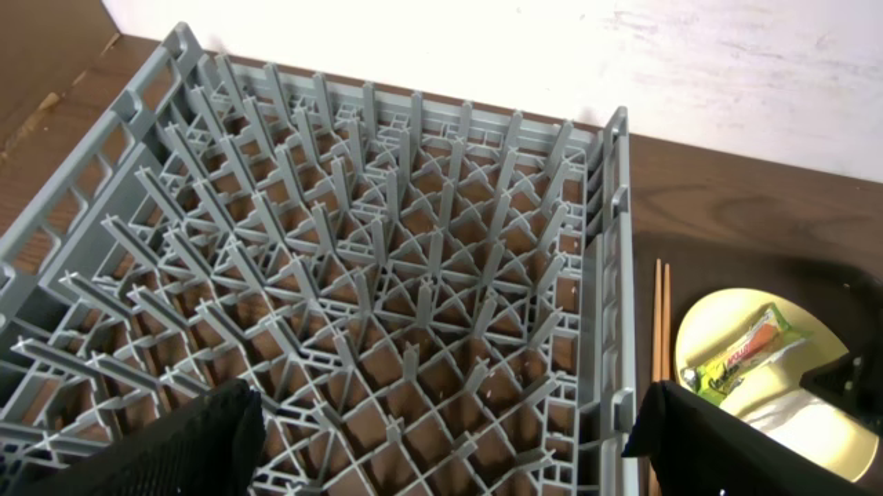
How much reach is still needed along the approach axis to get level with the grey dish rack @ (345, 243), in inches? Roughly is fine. Approx. 13 inches.
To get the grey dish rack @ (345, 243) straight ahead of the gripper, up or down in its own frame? Down.
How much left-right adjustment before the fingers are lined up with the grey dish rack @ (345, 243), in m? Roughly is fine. Left 0.10 meters.
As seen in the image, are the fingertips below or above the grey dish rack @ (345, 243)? Below.
